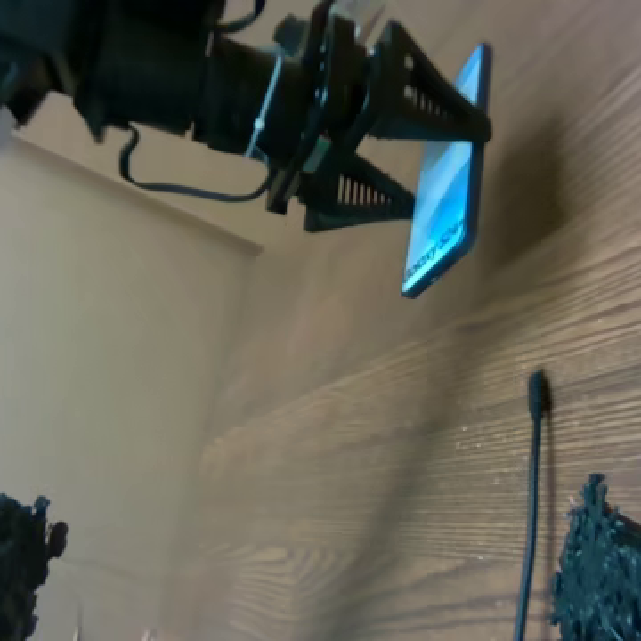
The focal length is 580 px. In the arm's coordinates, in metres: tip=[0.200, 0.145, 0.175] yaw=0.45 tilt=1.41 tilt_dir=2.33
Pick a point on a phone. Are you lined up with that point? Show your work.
Phone: pixel (442, 237)
Going straight down, the gripper lands: right of the picture
Offset right in the picture: about -0.054 m
Offset up in the picture: about 0.215 m
Picture right, in the arm's axes = (cos(yaw), sin(yaw)) = (cos(0.45), sin(0.45)) = (0.900, 0.435)
Picture up, in the arm's axes = (-sin(yaw), cos(yaw)) = (-0.435, 0.900)
Move = offset right * picture right + offset up * picture up = -0.054 * (0.900, 0.435) + 0.215 * (-0.435, 0.900) = (-0.142, 0.170) m
Target = tip + move = (0.200, 0.145) + (-0.142, 0.170) = (0.058, 0.315) m
Distance to move = sqrt((-0.142)^2 + 0.170^2) = 0.222 m
Lined up (within 0.02 m)? 0.222 >= 0.02, so no
